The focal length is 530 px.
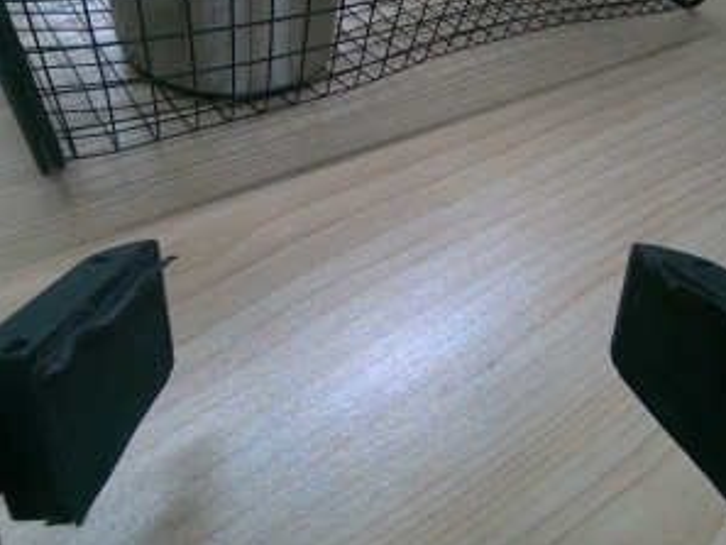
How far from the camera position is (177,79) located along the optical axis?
19.3 cm

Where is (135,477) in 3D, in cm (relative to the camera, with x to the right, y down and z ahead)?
(-5.1, 4.6, 11.9)

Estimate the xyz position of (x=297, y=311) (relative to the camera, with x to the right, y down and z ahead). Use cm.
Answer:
(-1.9, 1.1, 15.2)

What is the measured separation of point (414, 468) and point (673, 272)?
7.6 cm

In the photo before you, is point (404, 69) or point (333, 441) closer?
point (333, 441)

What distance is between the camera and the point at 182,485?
120mm

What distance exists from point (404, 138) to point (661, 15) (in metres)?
0.215

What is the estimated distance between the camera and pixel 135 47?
0.194m

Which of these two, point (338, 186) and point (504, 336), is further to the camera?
point (338, 186)

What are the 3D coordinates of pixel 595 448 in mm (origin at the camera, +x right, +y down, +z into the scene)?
(62, 47, 141)

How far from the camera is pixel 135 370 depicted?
8.4 centimetres

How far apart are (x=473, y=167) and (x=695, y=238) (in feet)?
0.285

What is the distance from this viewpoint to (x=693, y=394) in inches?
3.11

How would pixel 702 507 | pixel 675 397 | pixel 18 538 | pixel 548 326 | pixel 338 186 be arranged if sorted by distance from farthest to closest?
pixel 338 186 > pixel 548 326 > pixel 702 507 > pixel 18 538 > pixel 675 397

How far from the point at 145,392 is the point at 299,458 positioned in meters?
0.050

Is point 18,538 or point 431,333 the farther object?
point 431,333

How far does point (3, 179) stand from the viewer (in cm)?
16.4

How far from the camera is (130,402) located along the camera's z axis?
84mm

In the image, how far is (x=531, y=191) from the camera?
198 millimetres

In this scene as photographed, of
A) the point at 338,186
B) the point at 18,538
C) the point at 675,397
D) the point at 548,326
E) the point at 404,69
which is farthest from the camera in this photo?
the point at 404,69

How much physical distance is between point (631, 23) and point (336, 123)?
206mm

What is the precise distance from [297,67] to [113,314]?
15.2 cm

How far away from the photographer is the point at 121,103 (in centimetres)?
19.2
